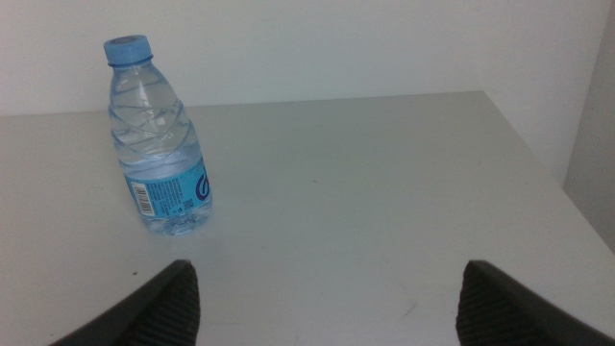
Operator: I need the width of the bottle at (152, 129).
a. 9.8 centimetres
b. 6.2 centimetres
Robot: b
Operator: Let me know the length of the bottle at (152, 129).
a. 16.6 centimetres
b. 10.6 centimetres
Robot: a
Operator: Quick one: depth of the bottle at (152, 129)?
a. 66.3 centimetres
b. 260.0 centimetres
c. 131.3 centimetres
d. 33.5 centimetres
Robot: d
